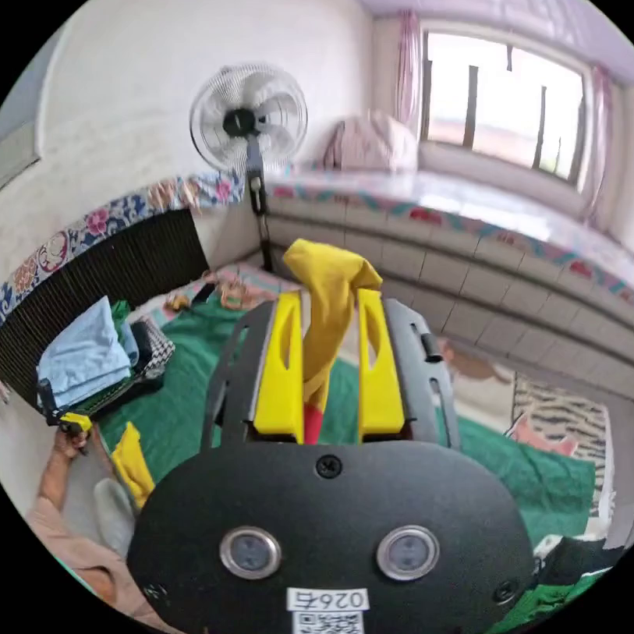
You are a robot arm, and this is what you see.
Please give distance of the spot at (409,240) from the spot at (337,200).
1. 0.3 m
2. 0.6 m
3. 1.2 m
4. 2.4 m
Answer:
2
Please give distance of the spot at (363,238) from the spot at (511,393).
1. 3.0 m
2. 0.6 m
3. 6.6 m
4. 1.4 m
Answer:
4
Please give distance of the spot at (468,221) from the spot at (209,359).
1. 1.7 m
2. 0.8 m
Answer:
1
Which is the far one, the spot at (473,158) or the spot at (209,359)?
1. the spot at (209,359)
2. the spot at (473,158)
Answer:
2
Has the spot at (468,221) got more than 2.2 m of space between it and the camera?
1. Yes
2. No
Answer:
2
